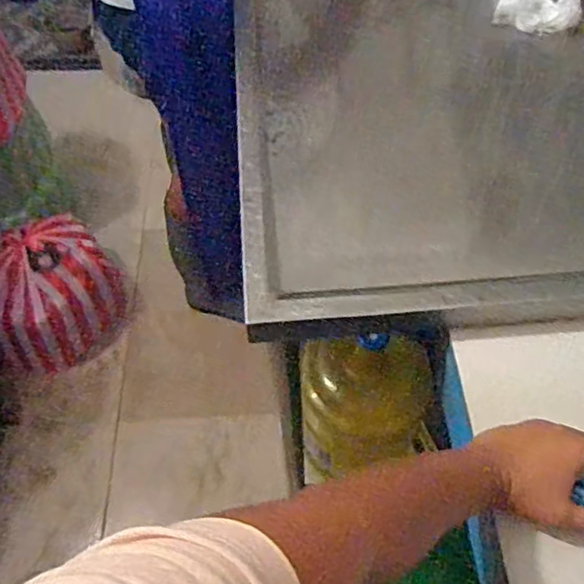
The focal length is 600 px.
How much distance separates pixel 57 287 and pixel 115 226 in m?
0.412

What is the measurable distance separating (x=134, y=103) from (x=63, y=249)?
738mm

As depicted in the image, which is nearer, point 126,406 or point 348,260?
point 348,260

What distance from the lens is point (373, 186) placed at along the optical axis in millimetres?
756

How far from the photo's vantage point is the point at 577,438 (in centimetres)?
52.3

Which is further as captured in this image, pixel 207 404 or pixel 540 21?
pixel 207 404

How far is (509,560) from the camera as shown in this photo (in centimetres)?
50.3

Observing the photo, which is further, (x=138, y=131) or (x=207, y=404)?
(x=138, y=131)

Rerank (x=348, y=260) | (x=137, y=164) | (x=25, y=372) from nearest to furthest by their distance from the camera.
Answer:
(x=348, y=260)
(x=25, y=372)
(x=137, y=164)

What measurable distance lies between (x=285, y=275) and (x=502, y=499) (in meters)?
0.294

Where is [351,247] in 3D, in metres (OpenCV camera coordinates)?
(0.068, -0.050, 0.686)

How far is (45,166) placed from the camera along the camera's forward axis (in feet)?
4.963

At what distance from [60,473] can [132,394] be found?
0.842ft

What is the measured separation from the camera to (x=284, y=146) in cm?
74.0

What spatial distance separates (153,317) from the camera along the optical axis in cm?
165.0

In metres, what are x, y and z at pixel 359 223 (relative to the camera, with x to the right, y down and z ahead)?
(0.079, -0.081, 0.713)

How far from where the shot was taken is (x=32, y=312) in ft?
4.520

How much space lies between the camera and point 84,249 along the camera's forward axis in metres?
1.502

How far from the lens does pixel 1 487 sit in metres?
1.287

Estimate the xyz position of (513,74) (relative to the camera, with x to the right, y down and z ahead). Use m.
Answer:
(0.337, -0.329, 0.916)

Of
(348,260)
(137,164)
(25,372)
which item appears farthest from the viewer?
(137,164)

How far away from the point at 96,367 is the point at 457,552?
3.787ft

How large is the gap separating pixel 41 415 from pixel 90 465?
16.5cm
